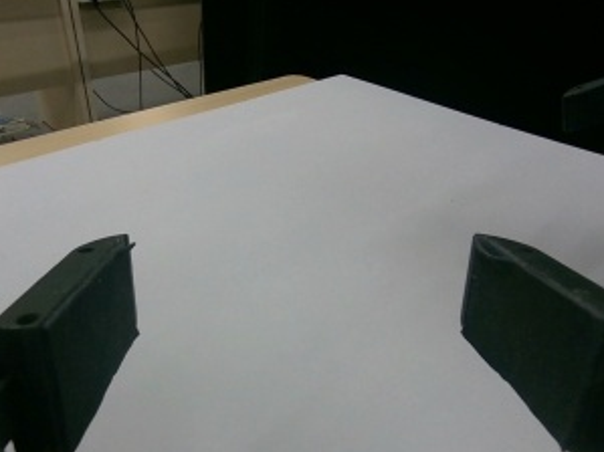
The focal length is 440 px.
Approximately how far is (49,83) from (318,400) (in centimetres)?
161.6

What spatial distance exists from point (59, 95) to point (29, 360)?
1.904 meters

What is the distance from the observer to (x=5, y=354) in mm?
62

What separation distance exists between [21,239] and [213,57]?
51.52 inches

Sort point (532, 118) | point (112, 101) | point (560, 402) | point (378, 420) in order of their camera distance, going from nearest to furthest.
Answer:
point (560, 402) → point (378, 420) → point (532, 118) → point (112, 101)

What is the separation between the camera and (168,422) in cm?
20.2

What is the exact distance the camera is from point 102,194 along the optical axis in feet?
1.163

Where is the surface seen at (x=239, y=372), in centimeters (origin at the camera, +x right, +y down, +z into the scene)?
(-3.4, 7.8, 23.0)

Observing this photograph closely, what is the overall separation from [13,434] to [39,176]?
366 mm

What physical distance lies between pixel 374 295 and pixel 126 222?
0.628 feet

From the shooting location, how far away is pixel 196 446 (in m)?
0.194

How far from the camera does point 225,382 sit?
224 mm

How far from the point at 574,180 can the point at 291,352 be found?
366mm

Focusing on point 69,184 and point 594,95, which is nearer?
point 594,95

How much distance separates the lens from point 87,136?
0.483m

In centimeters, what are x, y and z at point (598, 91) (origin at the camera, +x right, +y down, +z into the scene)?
(16.6, -7.5, 26.0)

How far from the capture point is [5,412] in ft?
0.204

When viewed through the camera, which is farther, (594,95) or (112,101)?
(112,101)

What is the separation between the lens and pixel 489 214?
1.275 ft

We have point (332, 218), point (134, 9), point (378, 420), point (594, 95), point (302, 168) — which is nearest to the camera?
point (378, 420)

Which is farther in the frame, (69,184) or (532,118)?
(532,118)

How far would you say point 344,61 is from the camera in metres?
1.266

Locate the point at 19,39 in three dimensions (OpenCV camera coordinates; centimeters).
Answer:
(-89.5, -59.3, 131.0)
